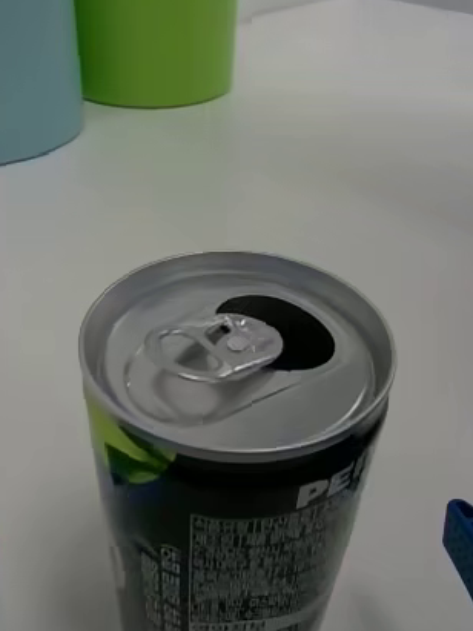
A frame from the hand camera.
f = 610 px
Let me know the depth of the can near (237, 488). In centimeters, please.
8.7 cm
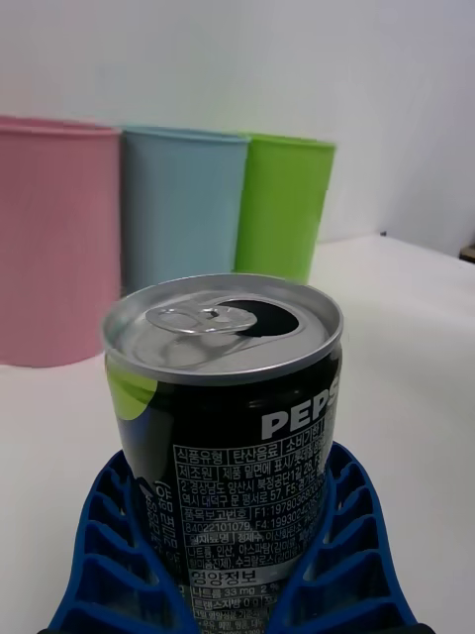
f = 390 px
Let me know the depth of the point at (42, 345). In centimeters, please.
38.5 cm
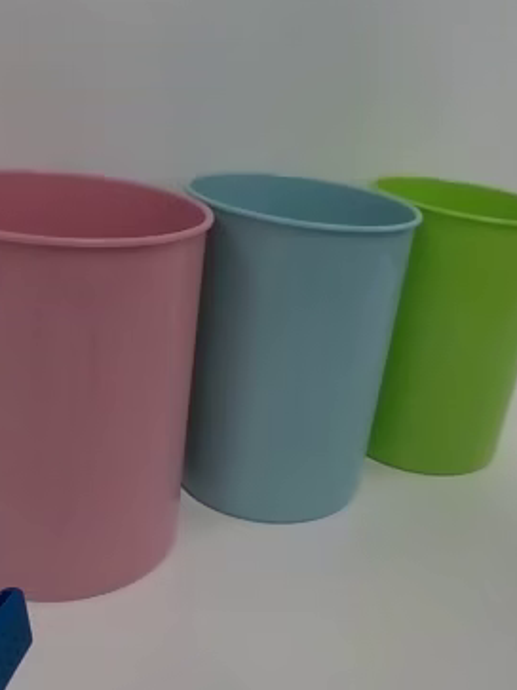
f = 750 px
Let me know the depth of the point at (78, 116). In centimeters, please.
51.6 cm
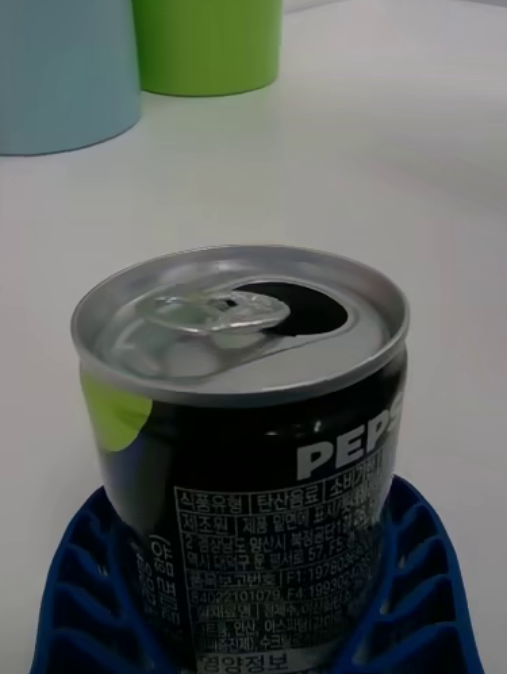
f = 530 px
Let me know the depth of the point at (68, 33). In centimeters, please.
32.4 cm
